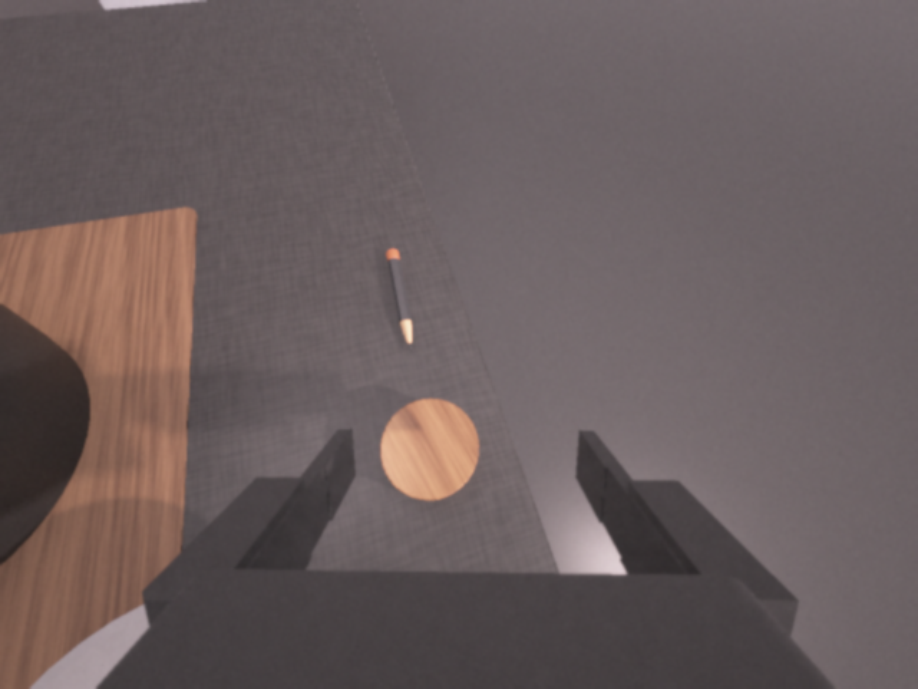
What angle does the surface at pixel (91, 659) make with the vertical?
23 degrees

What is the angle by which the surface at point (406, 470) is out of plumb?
90 degrees

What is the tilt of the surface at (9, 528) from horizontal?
77 degrees

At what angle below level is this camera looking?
66 degrees

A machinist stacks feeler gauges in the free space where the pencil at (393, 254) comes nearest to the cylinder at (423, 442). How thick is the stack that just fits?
0.04 metres

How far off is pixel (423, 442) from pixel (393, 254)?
0.15 metres

